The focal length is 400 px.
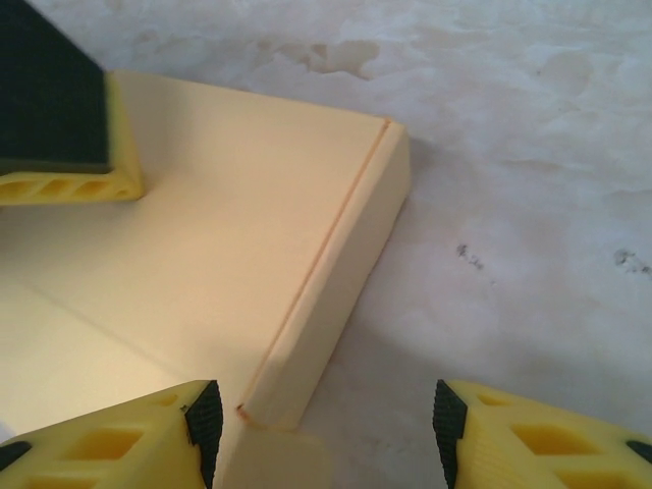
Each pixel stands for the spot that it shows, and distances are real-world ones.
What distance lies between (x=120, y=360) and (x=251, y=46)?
7.72 inches

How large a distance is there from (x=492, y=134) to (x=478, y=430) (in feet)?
0.45

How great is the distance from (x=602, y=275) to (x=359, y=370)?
8.9 centimetres

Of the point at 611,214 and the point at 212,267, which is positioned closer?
the point at 212,267

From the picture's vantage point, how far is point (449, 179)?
0.542 ft

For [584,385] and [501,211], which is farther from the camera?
[501,211]

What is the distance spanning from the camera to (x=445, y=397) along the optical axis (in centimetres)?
8.5

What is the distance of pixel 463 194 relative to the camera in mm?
161

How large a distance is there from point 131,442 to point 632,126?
0.636 ft

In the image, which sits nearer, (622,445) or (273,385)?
(622,445)

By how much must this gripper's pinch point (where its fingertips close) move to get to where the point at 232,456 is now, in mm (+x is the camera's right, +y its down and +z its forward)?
(-23, 14, 1)

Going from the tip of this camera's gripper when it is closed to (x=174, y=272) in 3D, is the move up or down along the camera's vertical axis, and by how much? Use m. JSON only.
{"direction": "up", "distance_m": 0.028}

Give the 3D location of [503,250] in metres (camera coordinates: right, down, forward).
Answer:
(0.065, 0.000, 0.147)

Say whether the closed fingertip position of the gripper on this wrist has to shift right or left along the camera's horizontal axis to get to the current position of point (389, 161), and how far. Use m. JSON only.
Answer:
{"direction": "right", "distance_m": 0.020}

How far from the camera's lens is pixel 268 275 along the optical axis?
117 mm

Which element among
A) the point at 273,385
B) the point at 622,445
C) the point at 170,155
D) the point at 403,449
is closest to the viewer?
the point at 622,445

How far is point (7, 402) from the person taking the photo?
0.11 metres

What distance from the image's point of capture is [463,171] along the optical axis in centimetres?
16.5

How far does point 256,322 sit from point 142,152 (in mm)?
89

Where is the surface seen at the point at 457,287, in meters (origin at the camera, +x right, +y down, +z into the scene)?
(0.048, 0.014, 0.145)

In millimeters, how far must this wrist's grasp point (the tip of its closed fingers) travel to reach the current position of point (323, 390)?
51

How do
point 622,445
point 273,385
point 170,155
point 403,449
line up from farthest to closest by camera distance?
point 170,155
point 403,449
point 273,385
point 622,445

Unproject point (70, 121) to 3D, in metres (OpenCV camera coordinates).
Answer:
(-0.068, -0.034, 0.106)

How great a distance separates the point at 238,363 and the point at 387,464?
62 millimetres

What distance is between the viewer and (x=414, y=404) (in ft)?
0.43

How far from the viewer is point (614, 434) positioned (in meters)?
0.07

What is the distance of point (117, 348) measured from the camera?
113 millimetres
